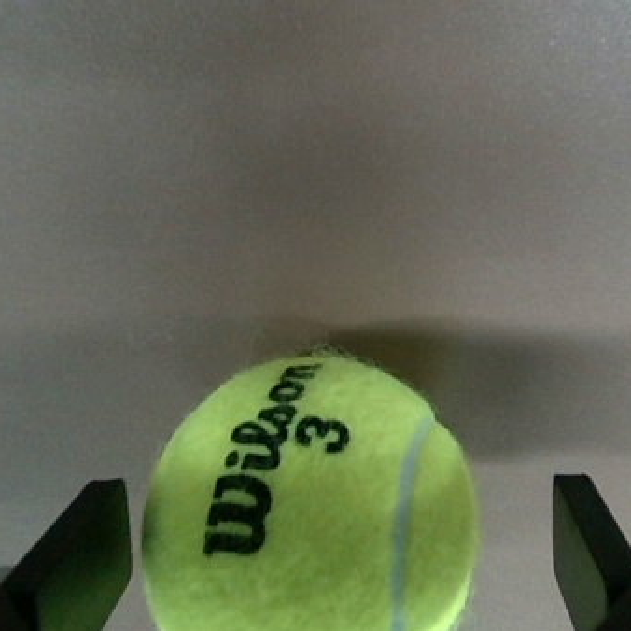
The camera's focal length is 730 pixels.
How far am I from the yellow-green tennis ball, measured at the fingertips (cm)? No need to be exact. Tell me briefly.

From the fingertips, the distance to the yellow-green tennis ball comes to 4 centimeters.

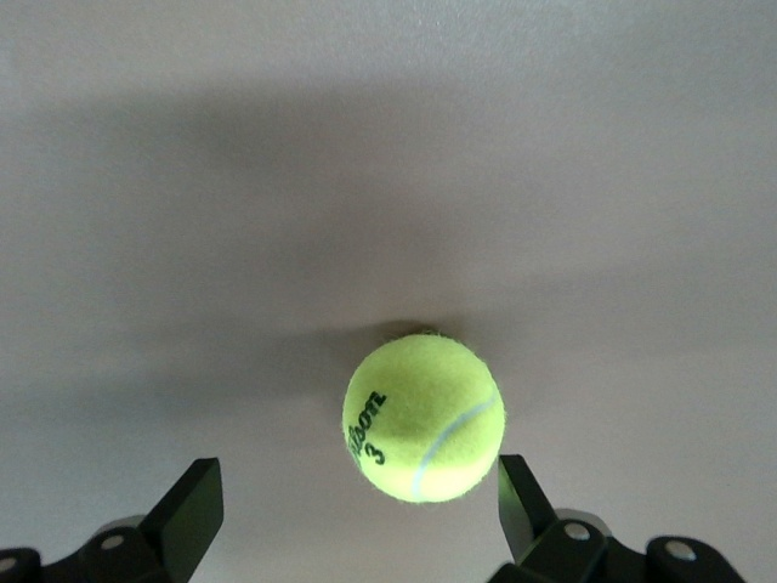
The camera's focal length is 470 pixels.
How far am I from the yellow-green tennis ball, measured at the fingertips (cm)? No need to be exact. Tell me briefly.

From the fingertips, the distance to the yellow-green tennis ball comes to 3 centimeters.

